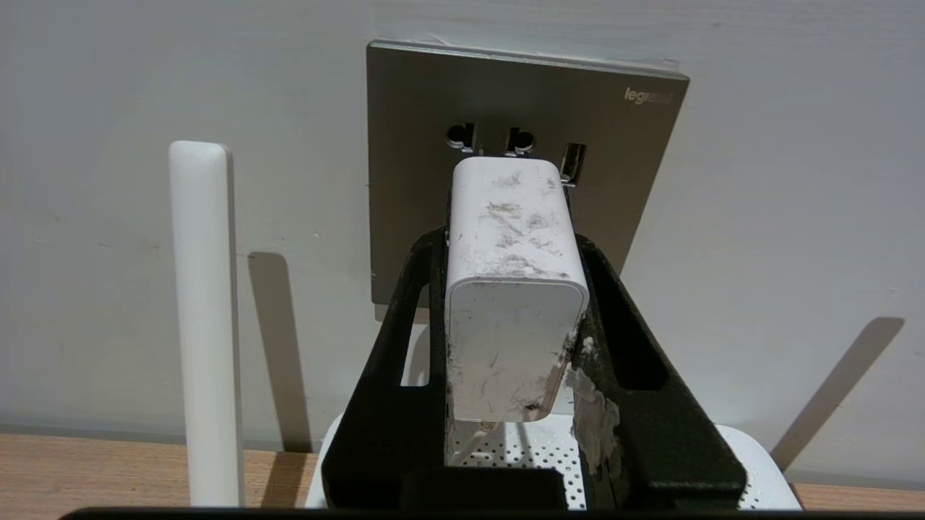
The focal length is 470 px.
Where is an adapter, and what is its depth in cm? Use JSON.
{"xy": [515, 289], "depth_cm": 10.0}
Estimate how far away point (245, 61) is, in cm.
13.3
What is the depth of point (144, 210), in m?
0.158
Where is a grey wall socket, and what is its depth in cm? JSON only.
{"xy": [412, 166], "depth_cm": 14.3}
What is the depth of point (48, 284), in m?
0.174
